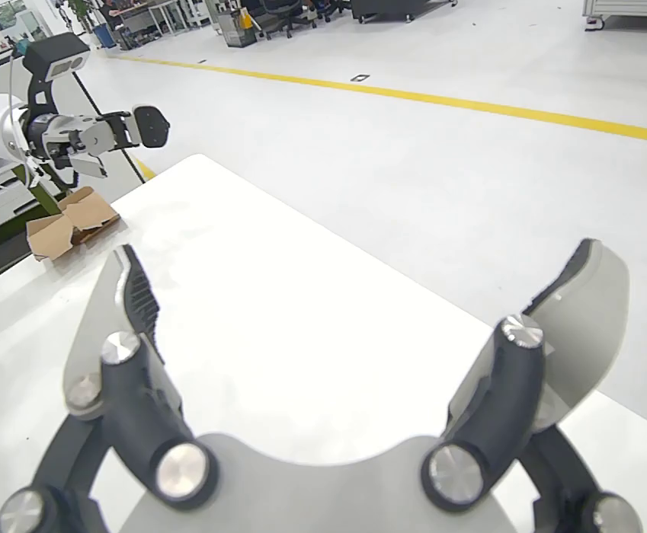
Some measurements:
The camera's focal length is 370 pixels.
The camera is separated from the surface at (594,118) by 1.487m.
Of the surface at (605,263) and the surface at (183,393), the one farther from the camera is the surface at (183,393).
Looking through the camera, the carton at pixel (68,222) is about 0.638m away.
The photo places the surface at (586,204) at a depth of 1.187m.
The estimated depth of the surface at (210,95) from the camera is 2.506m.
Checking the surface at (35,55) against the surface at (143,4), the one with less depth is the surface at (35,55).
